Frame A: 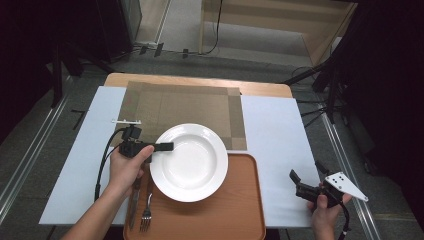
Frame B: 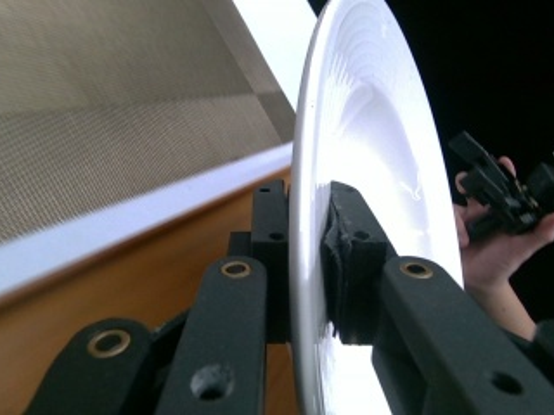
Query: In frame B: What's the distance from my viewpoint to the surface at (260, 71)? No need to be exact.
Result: I'd estimate 344 millimetres.
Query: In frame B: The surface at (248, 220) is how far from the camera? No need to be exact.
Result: 238 millimetres or so.
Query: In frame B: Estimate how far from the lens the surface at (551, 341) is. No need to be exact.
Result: Close to 60 millimetres.
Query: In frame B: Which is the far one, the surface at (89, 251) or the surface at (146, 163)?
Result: I think the surface at (146, 163).
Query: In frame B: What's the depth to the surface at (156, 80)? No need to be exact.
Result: Roughly 232 millimetres.
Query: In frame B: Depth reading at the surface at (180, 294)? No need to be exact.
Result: 177 millimetres, roughly.
